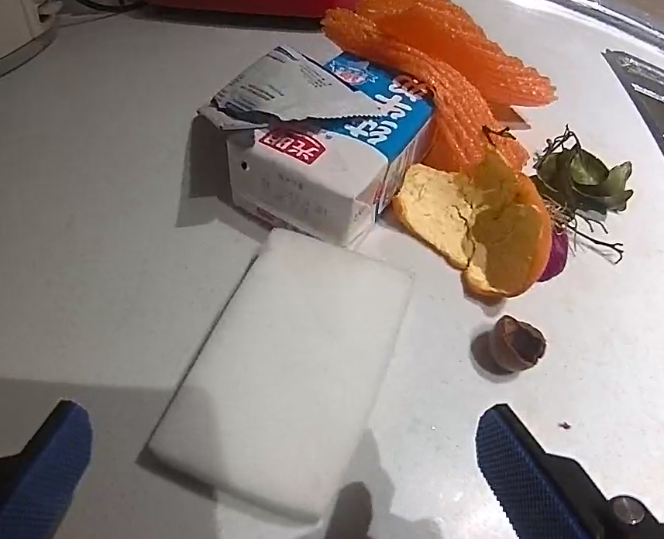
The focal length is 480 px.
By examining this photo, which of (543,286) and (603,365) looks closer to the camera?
(603,365)

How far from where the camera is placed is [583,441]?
16.9cm

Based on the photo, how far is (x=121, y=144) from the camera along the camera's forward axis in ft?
0.817

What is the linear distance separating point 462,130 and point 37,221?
0.219 metres

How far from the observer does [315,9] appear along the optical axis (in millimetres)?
333

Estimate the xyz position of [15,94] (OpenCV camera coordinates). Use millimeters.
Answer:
(-232, -134, 281)

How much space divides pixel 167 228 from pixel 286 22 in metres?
0.239

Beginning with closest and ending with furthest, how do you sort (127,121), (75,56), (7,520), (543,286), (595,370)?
(7,520) → (595,370) → (543,286) → (127,121) → (75,56)

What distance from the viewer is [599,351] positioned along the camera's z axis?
19.6 cm

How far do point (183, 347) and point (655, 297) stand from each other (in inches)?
9.57

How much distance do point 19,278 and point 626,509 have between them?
238mm

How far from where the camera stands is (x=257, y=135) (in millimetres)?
195

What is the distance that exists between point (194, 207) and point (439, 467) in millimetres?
160

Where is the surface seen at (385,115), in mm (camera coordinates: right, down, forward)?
(26, -72, 213)

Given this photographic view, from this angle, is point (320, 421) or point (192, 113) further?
point (192, 113)

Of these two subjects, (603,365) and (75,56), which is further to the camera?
(75,56)

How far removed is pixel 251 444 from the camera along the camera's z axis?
0.141 meters

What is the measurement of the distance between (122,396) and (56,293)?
62 millimetres

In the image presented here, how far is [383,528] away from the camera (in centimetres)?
14.5

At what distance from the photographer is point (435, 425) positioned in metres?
0.170

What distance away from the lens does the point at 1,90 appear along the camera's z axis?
28.5 centimetres

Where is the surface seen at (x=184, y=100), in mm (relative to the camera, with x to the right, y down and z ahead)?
(-92, -108, 278)

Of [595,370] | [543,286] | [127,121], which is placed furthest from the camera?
[127,121]
